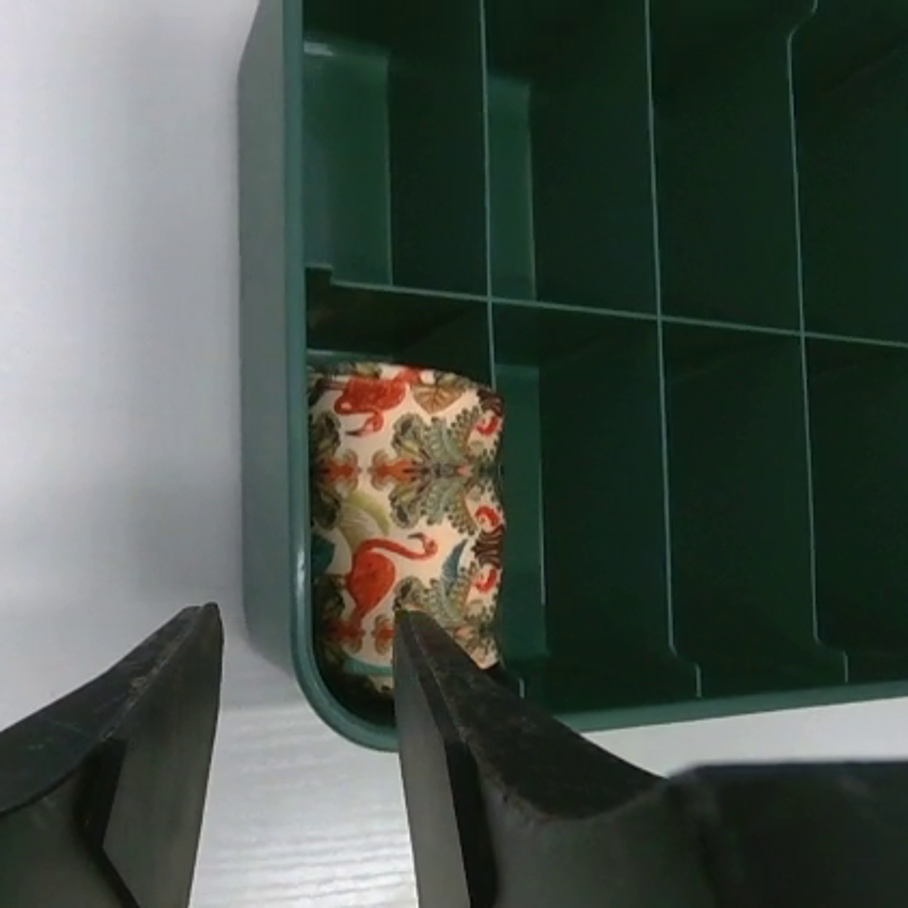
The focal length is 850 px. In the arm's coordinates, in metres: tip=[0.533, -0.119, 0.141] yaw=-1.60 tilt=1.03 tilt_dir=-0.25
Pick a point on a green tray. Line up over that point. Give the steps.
Green tray: pixel (712, 231)
Going straight down, the gripper lands at: (179, 619)
Gap right in the image ≈ 0.183 m
Gap up in the image ≈ 0.139 m
Image right, in the arm's axes = (cos(yaw), sin(yaw)) = (cos(-1.60), sin(-1.60)) = (-0.029, -1.000)
Image up, in the arm's axes = (-sin(yaw), cos(yaw)) = (1.000, -0.029)
Move = gap right × image right + gap up × image up = 0.183 × (-0.029, -1.000) + 0.139 × (1.000, -0.029) = (0.134, -0.187) m
Target = tip + move = (0.533, -0.119) + (0.134, -0.187) = (0.667, -0.306) m
Length of the move = √(0.134² + (-0.187)²) = 0.230 m
Already lined up (within 0.02 m)? 0.230 ≥ 0.02, so no
